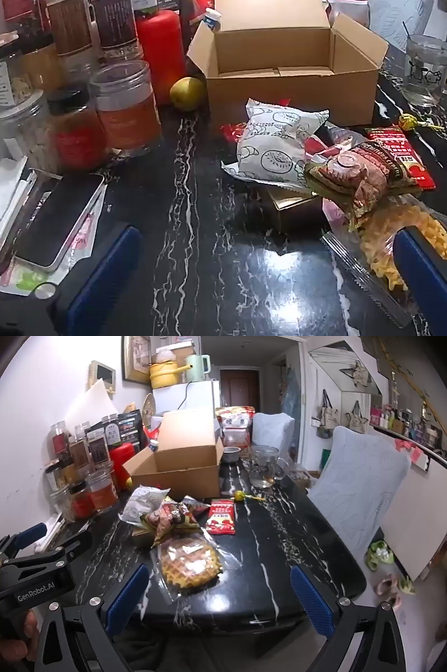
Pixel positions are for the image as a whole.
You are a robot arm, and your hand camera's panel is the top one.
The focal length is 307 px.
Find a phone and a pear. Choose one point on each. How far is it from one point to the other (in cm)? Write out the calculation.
Phone: at (61, 223), depth ≈ 27.1 cm
Pear: at (188, 93), depth ≈ 45.9 cm
Difference across the image ≈ 19.0 cm
Depth difference = 45.9 − 27.1 = 18.8 cm
Total distance = √(difference across the image² + depth difference²) = √(19.0² + 18.8²) = 26.7 cm
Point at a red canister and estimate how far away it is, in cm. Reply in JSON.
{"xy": [161, 48], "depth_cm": 45.2}
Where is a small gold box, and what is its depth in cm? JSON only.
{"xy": [295, 207], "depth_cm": 26.3}
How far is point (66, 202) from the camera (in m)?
0.297
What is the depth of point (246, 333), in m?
0.197
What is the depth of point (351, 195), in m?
0.244
